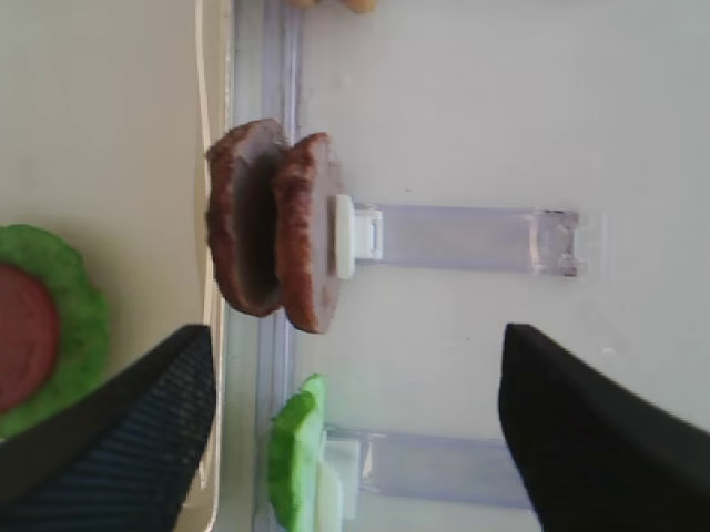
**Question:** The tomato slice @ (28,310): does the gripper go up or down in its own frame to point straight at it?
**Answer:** down

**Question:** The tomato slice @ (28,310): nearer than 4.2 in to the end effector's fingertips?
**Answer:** no

